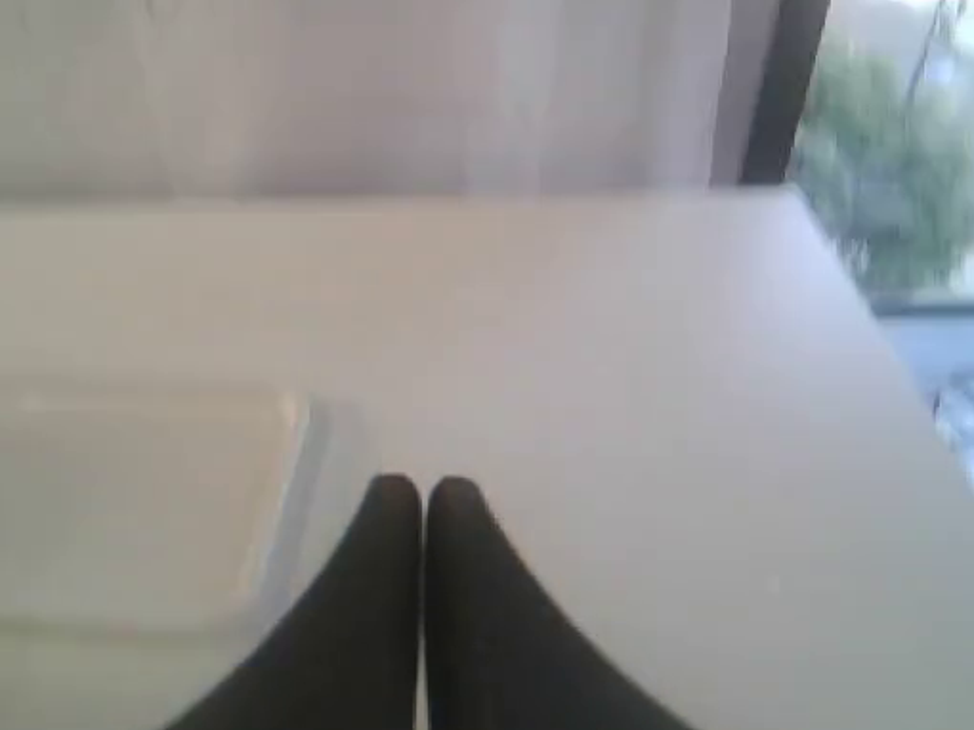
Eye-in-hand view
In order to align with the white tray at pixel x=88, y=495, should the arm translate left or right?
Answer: left
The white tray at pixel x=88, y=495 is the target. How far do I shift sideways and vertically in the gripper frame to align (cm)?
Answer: 17.4 left / 19.9 down
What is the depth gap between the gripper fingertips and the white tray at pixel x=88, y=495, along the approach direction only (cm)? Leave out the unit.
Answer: 35.4
